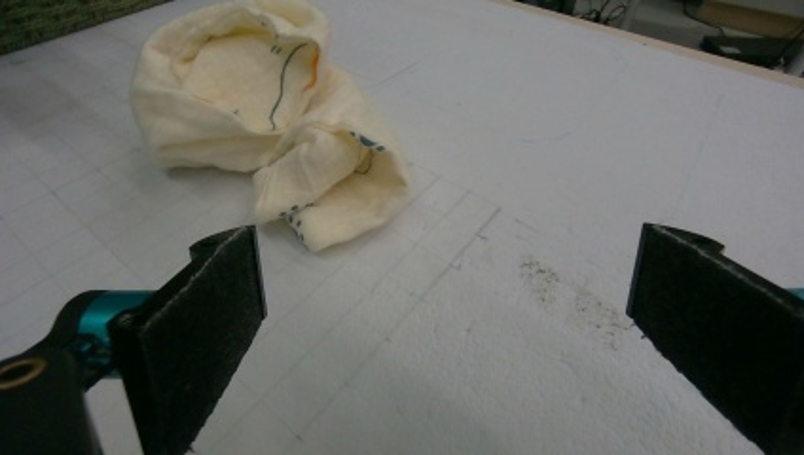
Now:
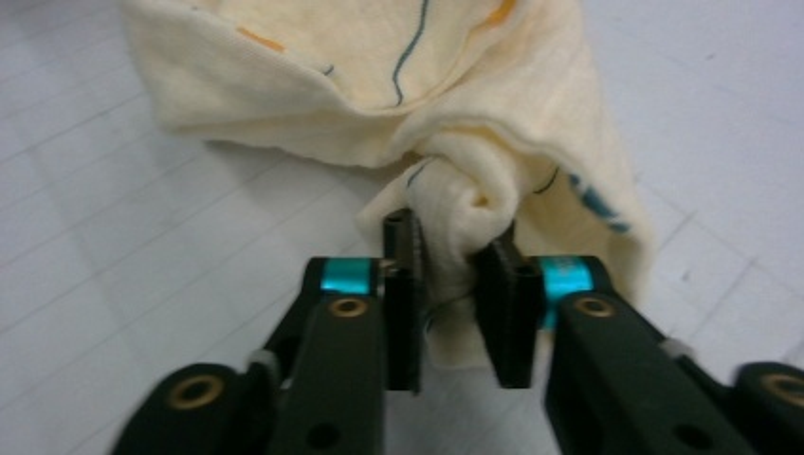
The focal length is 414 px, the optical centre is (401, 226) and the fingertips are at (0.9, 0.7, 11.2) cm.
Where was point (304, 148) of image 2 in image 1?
[228, 162]
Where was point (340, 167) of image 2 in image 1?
[249, 173]
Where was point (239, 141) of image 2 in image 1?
[191, 161]
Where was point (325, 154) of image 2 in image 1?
[240, 165]
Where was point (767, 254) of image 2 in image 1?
[476, 187]
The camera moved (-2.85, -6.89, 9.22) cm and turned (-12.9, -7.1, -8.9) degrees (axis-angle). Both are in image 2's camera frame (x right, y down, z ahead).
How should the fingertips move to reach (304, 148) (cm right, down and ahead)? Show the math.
Same point in image 1: (228, 162)
Lens distortion: small
Corrected for the turn = (228, 162) rotated by (12.9, 7.1, 8.9) degrees = (295, 43)
Disparity in y = 43 − 148 = -105 px
Pixels from centre = 43 − 226 = -183 px
Depth = (focal length × move down − pixels from centre × move ahead) / disparity = (414 × (-6.89) − (-183) × 9.22) / (-105) = (-2852.46 − (-1687.26)) / (-105) = -1165.2 / (-105) = 11.1 cm
Right of the camera = (x − centre x) × depth / focal length = (304 − 401) × 11.1 / 414 = -2.6 cm
Down from the camera = (y − centre y) × depth / focal length = (148 − 226) × 11.1 / 414 = -2.1 cm
From the fingertips = (right, down, depth) − fingertips = (-2.6, -2.1, 11.1) − (0.9, 0.7, 11.2) = (-3.5, -2.8, -0.1) cm
Between the fingers? no
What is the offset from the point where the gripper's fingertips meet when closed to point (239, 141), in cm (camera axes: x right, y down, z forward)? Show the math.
Same point in image 1: (191, 161)
Lens distortion: small
Corrected for the turn = (191, 161) rotated by (12.9, 7.1, 8.9) degrees = (260, 37)
Disparity in y = 37 − 141 = -104 px
Pixels from centre = 37 − 226 = -189 px
Depth = (focal length × move down − pixels from centre × move ahead) / disparity = (414 × (-6.89) − (-189) × 9.22) / (-104) = (-2852.46 − (-1742.58)) / (-104) = -1109.88 / (-104) = 10.7 cm
Right of the camera = (x − centre x) × depth / focal length = (239 − 401) × 10.7 / 414 = -4.2 cm
Down from the camera = (y − centre y) × depth / focal length = (141 − 226) × 10.7 / 414 = -2.2 cm
From the fingertips = (right, down, depth) − fingertips = (-4.2, -2.2, 10.7) − (0.9, 0.7, 11.2) = (-5.1, -2.9, -0.5) cm
Between the fingers? no
